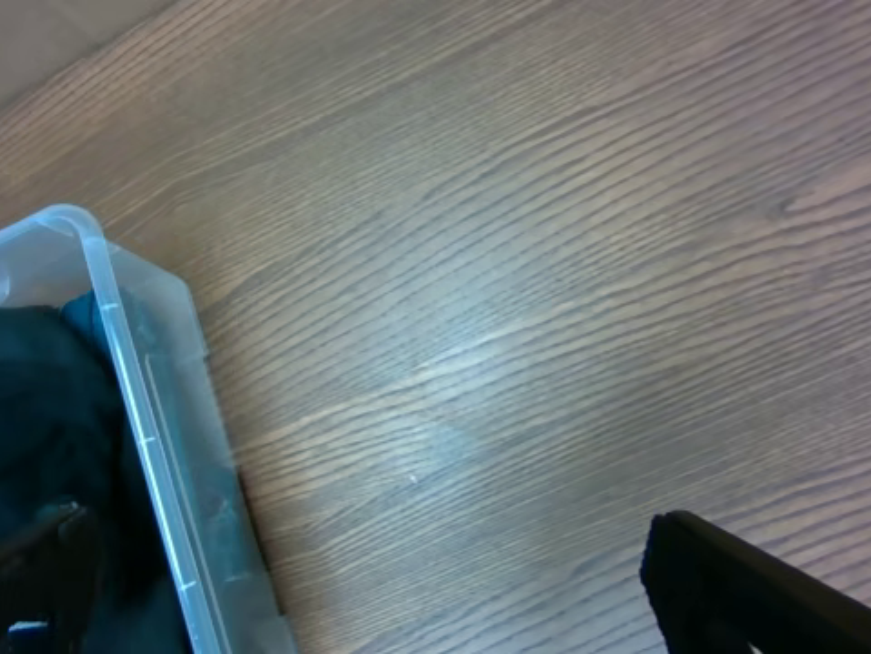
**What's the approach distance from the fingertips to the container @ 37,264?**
About 29.7 cm along the axis.

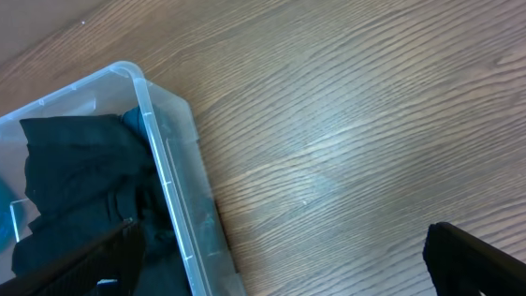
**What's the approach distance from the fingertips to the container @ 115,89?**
About 29.5 cm along the axis.

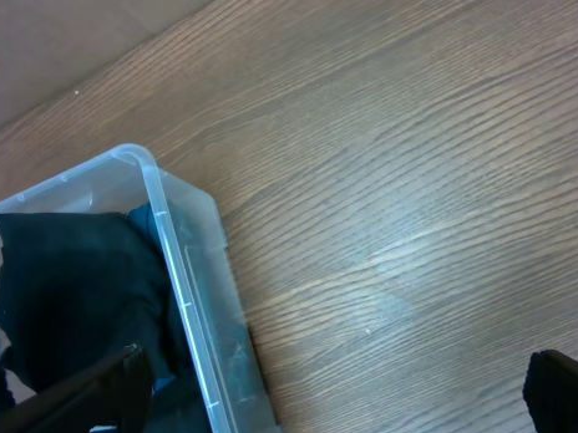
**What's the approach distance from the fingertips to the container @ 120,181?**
About 29.5 cm along the axis.

